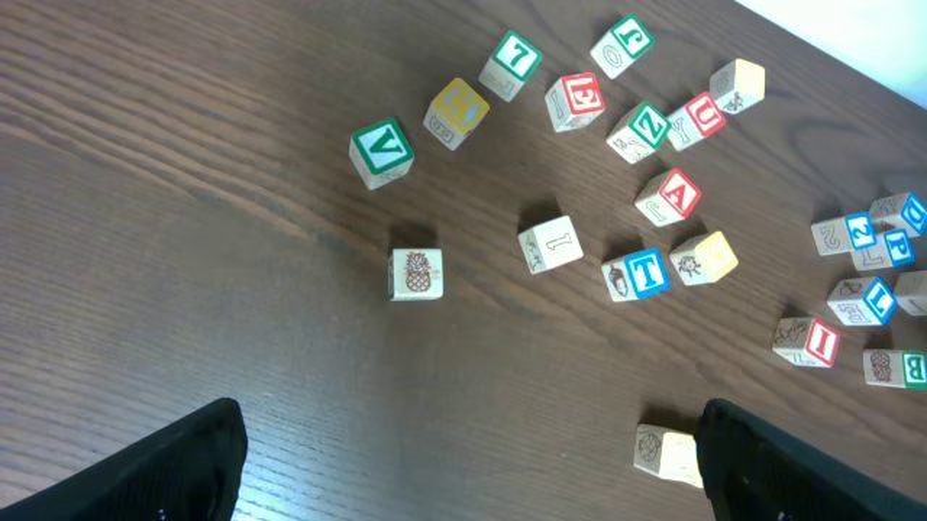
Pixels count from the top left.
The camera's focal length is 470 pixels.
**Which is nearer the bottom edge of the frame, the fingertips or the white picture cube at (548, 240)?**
The fingertips.

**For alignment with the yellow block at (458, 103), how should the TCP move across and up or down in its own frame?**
Left by 0.5 centimeters / up by 2.9 centimeters.

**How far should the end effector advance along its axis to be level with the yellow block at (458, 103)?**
25.4 centimeters.

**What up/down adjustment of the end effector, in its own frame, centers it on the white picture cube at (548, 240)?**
Down by 5.4 centimeters.

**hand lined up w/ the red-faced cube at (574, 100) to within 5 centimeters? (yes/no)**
No.

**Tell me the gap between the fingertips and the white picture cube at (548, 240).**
23.1 centimeters.

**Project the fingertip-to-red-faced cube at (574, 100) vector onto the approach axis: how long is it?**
28.3 centimeters.

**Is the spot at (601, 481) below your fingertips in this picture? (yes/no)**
Yes.

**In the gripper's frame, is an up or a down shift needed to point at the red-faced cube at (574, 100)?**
Up.

